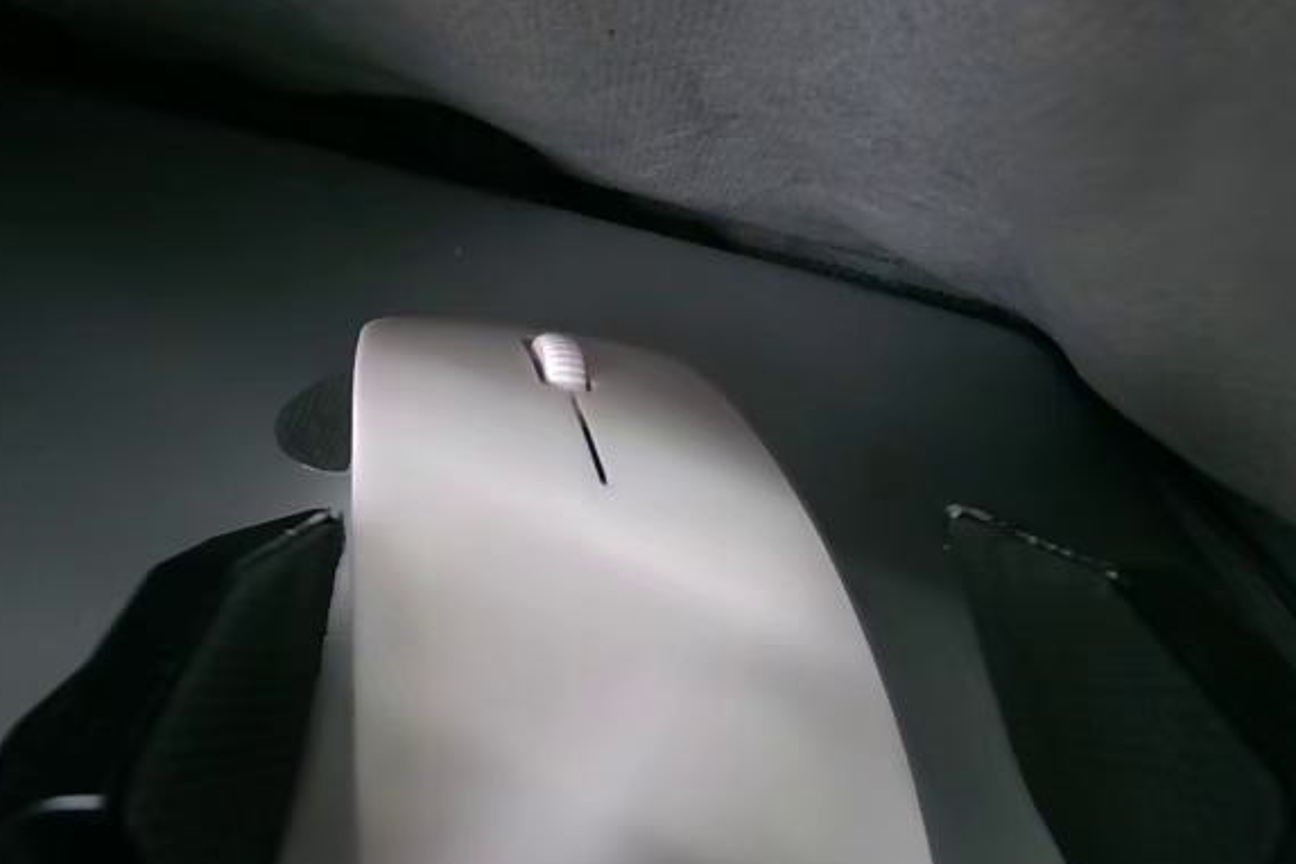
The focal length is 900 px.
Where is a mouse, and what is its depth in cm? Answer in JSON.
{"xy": [634, 781], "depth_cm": 8.0}
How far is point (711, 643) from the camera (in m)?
0.09
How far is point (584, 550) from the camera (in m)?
0.10
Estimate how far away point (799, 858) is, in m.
0.08
